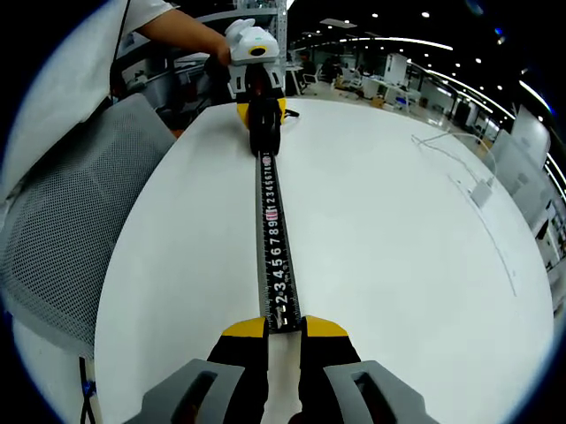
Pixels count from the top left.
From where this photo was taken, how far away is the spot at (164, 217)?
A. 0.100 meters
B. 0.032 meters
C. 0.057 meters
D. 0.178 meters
D
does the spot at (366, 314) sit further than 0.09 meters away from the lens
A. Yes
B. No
A
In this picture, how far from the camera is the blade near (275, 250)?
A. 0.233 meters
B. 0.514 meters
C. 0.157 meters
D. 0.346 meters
C
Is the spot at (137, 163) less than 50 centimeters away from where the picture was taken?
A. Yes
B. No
A
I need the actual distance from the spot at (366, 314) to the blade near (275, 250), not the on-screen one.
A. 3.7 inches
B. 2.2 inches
A
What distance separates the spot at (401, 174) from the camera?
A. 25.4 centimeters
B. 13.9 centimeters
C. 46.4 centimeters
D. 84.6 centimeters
A
